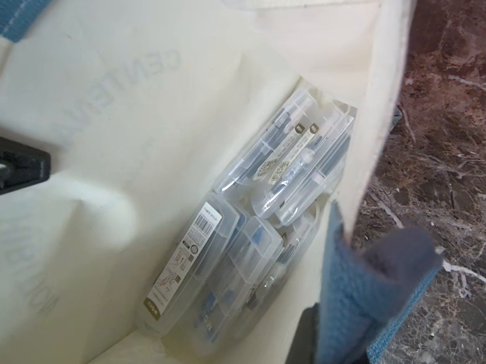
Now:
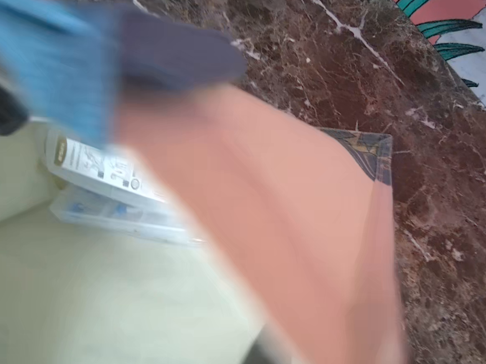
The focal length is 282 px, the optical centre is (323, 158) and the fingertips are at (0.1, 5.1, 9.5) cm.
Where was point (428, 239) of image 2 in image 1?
[478, 70]
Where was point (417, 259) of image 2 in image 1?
[475, 95]
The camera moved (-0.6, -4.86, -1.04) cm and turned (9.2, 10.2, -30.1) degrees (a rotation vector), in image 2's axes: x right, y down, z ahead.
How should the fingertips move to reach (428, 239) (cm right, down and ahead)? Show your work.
Match in image 1: (478, 70)
Lens distortion: small, but non-square pixels can throw off triangulation
Depth ≈ 32.9 cm
Right of the camera ≈ 12.2 cm
Down from the camera ≈ 8.9 cm
From the fingertips = (right, down, depth) - fingertips = (12.2, 8.9, 32.9) - (0.1, 5.1, 9.5) = (12.1, 3.8, 23.4) cm
Would closing now pinch that exact spot? no
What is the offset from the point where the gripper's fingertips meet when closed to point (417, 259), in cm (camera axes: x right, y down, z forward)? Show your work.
Match in image 1: (475, 95)
Lens distortion: small, but non-square pixels can throw off triangulation
Depth ≈ 32.2 cm
Right of the camera ≈ 10.8 cm
Down from the camera ≈ 10.7 cm
From the fingertips = (right, down, depth) - fingertips = (10.8, 10.7, 32.2) - (0.1, 5.1, 9.5) = (10.7, 5.6, 22.7) cm
Would closing now pinch that exact spot? no
